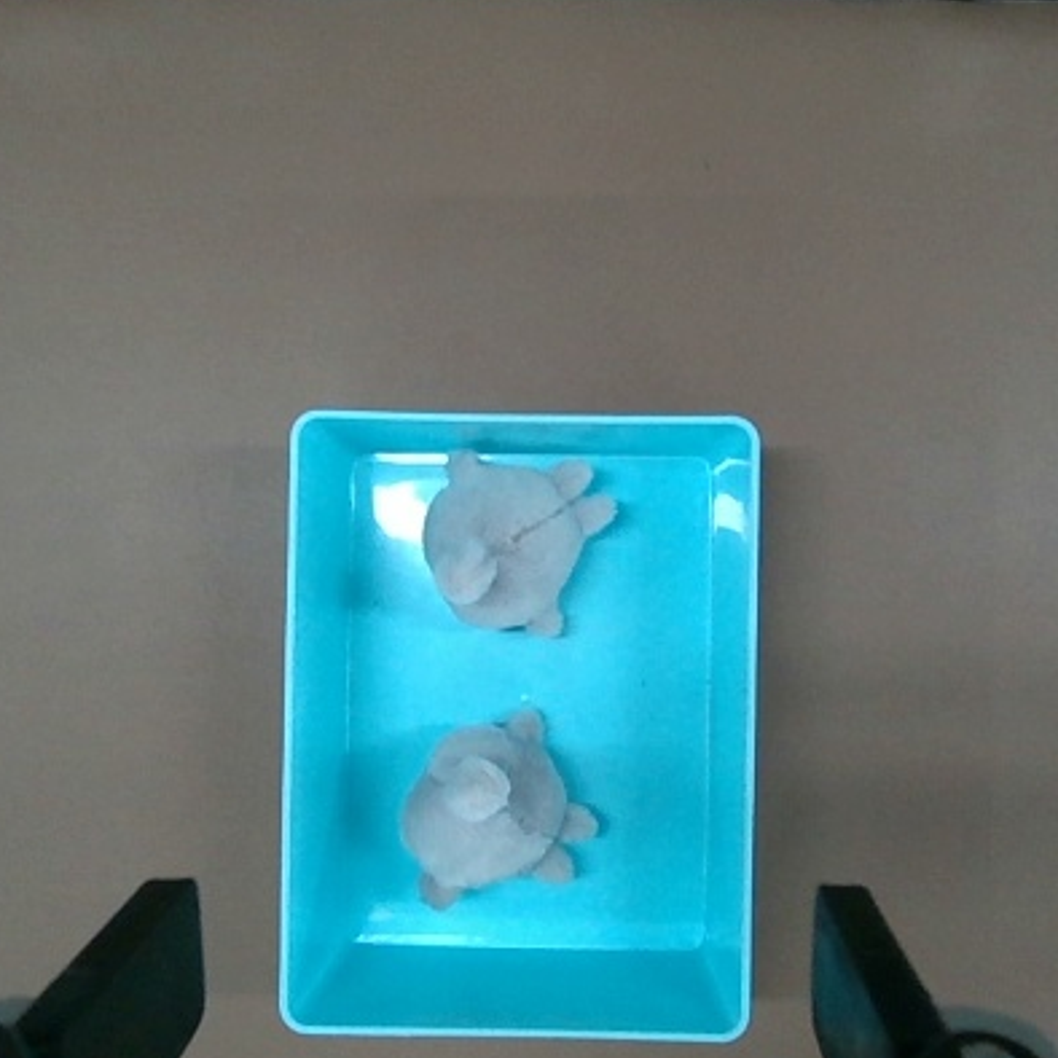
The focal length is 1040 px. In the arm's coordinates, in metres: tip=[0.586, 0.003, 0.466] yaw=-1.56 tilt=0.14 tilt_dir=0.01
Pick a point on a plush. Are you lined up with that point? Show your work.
Plush: pixel (506, 527)
Going straight down, the gripper lands at: (558, 696)
Error right in the picture ≈ -0.028 m
Error up in the picture ≈ 0.100 m
Picture right, in the arm's axes = (cos(yaw), sin(yaw)) = (cos(-1.56), sin(-1.56)) = (0.011, -1.000)
Picture up, in the arm's axes = (-sin(yaw), cos(yaw)) = (1.000, 0.011)
Move = error right × picture right + error up × picture up = -0.028 × (0.011, -1.000) + 0.100 × (1.000, 0.011) = (0.100, 0.029) m
New position = tip + move = (0.586, 0.003) + (0.100, 0.029) = (0.686, 0.032) m
Distance to move = √(0.100² + 0.029²) = 0.104 m
Lined up (within 0.02 m)? 0.104 ≥ 0.02, so no
